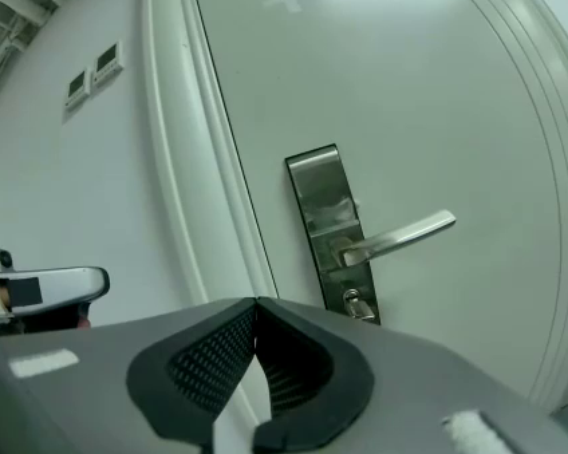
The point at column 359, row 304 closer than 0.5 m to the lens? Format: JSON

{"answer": true}

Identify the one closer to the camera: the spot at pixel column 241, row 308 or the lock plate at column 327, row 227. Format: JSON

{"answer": "spot at pixel column 241, row 308"}

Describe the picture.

A tilted close view shows a gripper with dark, textured fingers in front of a closed pale door with a metal lever handle, with two small panels on the wall to the left.

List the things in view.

In view are a pale door with a frame, a metal lock plate with a lever handle, two small wall panels, a wall, and a gripper with dark fingers.

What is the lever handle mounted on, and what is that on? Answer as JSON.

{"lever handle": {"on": "lock plate"}, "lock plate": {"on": "door"}}

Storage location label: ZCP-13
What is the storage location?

The storage location is ZCP-13.

